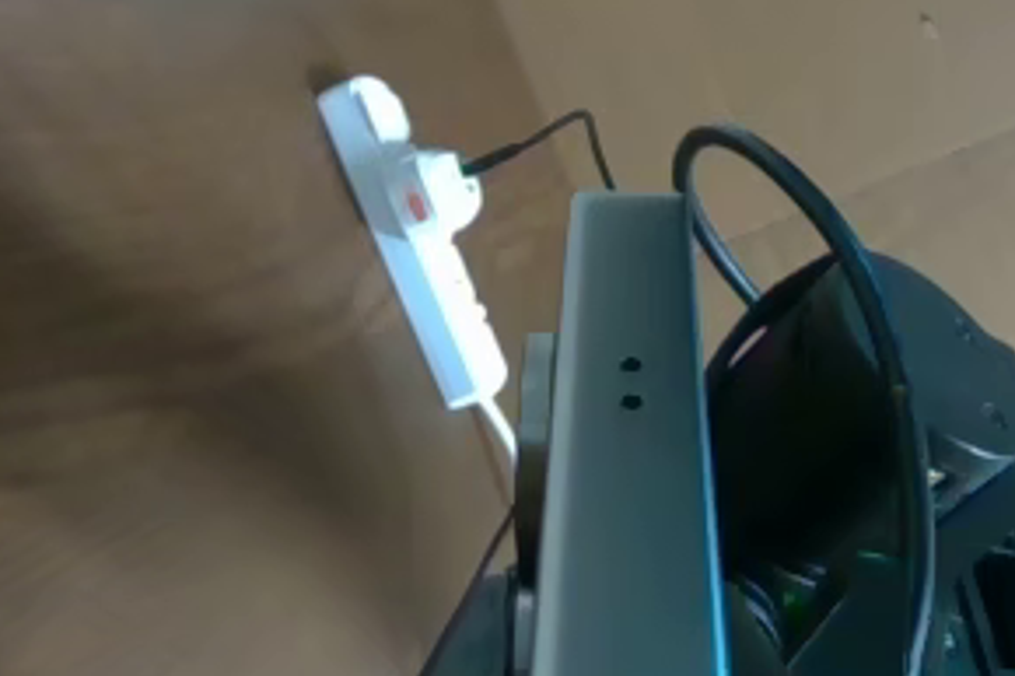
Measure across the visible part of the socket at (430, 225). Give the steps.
Real size ≈ 20.2 cm
Edges: (370, 82), (499, 385)
Apparent size = sqrt((499 - 370)^2 + (385 - 82)^2) = 329 px
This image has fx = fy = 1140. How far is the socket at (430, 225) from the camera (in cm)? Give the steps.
Depth = focal length * real size / apparent size = 1140 * 20.2 / 329 = 70.0 cm
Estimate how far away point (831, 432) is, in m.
0.23
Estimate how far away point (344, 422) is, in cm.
57.8
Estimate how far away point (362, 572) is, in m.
0.54
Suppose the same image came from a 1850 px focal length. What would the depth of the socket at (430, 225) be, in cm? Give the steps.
Depth = focal length * real size / apparent size = 1850 * 20.2 / 329 = 113.6 cm
